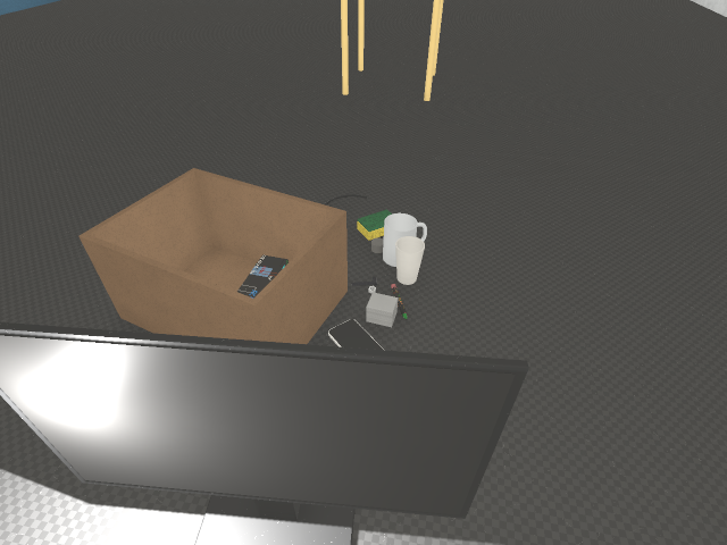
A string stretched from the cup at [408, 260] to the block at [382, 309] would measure 14.0 centimetres.
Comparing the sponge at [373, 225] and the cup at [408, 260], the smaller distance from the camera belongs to the cup.
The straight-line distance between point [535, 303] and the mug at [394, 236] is 35.7 centimetres.
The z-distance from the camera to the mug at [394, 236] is 102.9 centimetres.
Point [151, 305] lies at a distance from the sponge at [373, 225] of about 57.4 centimetres.
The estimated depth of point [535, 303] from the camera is 99.4 centimetres.
